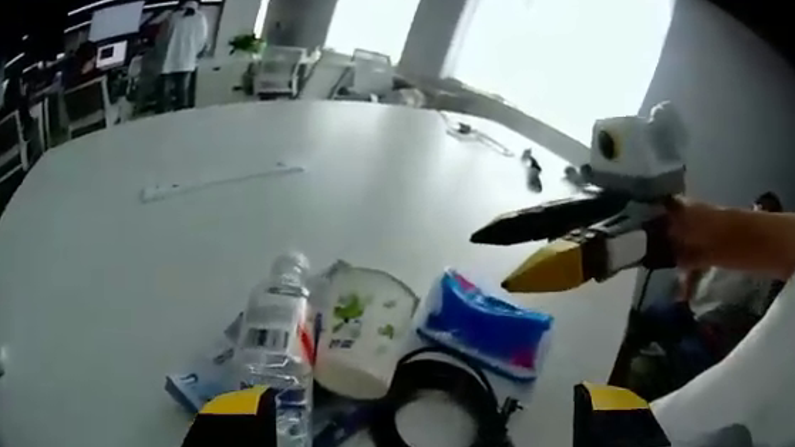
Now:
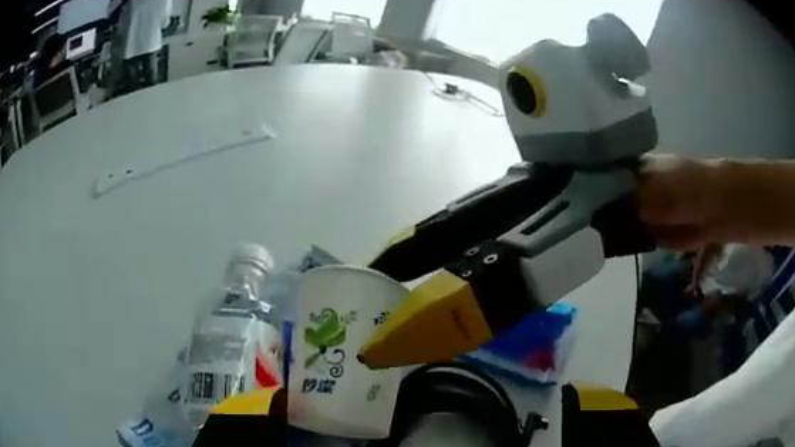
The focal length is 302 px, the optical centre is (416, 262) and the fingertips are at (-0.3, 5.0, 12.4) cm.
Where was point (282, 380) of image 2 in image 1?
[314, 343]
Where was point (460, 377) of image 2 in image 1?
[448, 365]
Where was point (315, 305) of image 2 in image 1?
[343, 291]
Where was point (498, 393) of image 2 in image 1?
[481, 380]
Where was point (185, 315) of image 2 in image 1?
[231, 302]
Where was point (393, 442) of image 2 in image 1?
[391, 408]
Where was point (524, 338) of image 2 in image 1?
[505, 338]
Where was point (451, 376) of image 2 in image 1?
[440, 364]
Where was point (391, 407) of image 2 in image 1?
[389, 381]
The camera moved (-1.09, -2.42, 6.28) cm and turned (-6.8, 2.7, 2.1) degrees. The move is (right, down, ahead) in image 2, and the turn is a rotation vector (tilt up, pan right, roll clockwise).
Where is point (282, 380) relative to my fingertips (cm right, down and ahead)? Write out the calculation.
Match in image 1: (314, 343)
Lens distortion: too large to triangulate
Depth ~ 13.1 cm
Right of the camera ~ -6.7 cm
Down from the camera ~ 5.8 cm
Offset = (right, down, depth) - fingertips = (-6.7, 5.8, 13.1) - (-0.3, 5.0, 12.4) = (-6.4, 0.8, 0.7) cm
Between the fingers? no
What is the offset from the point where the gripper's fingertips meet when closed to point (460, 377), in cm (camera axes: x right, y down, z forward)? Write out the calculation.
Match in image 1: (448, 365)
Lens distortion: small
With the camera's turn undone = (448, 365) rotated by (6.8, -2.7, -2.1) degrees = (436, 325)
Parallax in y = 325 - 377 = -52 px
Pixels from centre = 325 - 262 = 63 px
Depth = (focal length * move down - pixels from centre * move ahead) / parallax = (302 * (-2.42) - 63 * 6.28) / (-52) = (-730.84 - 395.64) / (-52) = -1126.48 / (-52) = 21.7 cm
Right of the camera ~ 3.3 cm
Down from the camera ~ 8.8 cm
Offset = (right, down, depth) - fingertips = (3.3, 8.8, 21.7) - (-0.3, 5.0, 12.4) = (3.6, 3.8, 9.3) cm
Between the fingers? no
